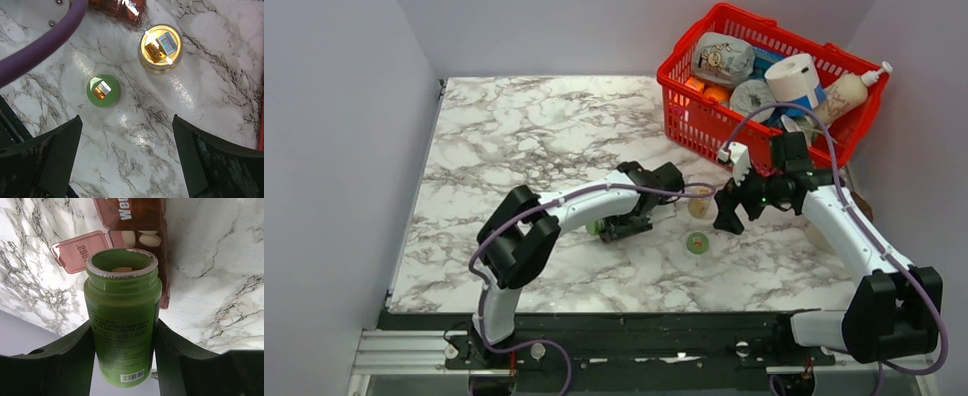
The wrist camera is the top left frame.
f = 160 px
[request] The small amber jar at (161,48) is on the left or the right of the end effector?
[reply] It's right for the small amber jar at (161,48).
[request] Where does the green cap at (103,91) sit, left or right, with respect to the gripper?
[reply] Should be left.
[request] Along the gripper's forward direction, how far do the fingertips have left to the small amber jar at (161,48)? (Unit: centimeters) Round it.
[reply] 5 cm more.
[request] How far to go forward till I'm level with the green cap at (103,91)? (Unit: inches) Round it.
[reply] 3 in ahead.
